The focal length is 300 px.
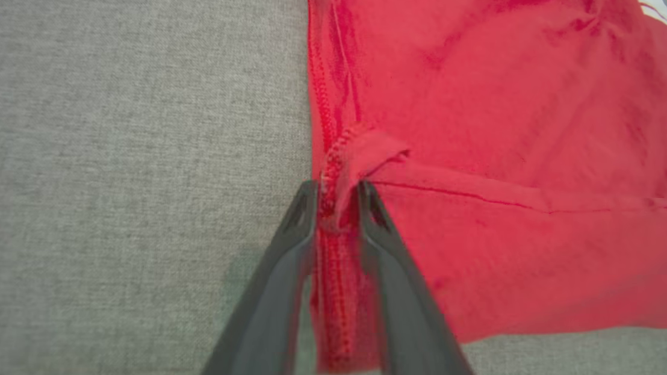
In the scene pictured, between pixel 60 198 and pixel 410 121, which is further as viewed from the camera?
pixel 410 121

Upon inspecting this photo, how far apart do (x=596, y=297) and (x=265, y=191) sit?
16.3 centimetres

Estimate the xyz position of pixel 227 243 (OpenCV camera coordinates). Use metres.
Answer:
(-0.040, 0.021, 0.110)

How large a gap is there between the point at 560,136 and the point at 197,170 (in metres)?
0.18

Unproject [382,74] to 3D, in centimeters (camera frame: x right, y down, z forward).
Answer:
(2.4, -5.4, 14.0)

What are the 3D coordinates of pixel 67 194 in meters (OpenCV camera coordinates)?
(-0.096, 0.003, 0.102)

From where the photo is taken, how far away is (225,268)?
0.357 feet

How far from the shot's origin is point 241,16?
0.440ft

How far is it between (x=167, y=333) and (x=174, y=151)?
66 mm

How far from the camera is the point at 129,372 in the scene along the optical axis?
96 mm

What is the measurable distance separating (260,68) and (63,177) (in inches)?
3.43

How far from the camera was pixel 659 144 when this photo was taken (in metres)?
0.17

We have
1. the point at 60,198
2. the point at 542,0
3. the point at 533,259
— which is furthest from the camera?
the point at 542,0

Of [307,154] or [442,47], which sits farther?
[442,47]

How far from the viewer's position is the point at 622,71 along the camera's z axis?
18.2 cm

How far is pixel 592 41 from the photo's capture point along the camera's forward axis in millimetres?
183

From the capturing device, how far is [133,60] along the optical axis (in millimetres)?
118

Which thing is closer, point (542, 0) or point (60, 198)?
point (60, 198)

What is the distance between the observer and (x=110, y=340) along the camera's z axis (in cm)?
9.6

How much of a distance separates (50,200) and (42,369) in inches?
2.20

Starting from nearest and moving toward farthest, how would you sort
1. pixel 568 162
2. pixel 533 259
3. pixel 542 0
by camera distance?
pixel 533 259 → pixel 568 162 → pixel 542 0

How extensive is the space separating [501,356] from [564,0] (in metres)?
0.22

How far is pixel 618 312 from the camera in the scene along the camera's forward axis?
0.476ft
